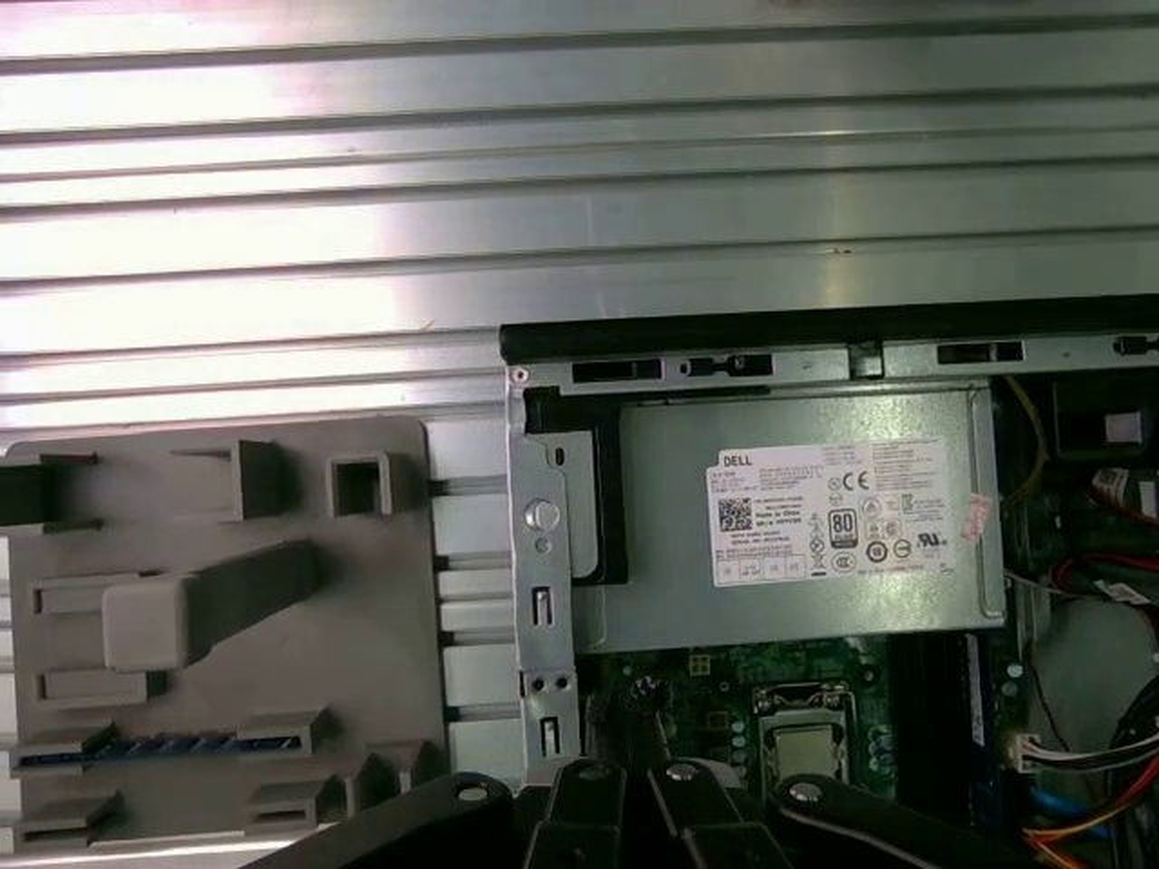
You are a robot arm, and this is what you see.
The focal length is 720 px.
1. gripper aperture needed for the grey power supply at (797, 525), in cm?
7.6 cm
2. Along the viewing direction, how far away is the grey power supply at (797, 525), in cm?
22.5 cm
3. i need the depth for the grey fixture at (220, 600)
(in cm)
26.4 cm
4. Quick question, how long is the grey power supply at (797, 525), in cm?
10.9 cm
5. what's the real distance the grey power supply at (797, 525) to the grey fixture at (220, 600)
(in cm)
20.8 cm
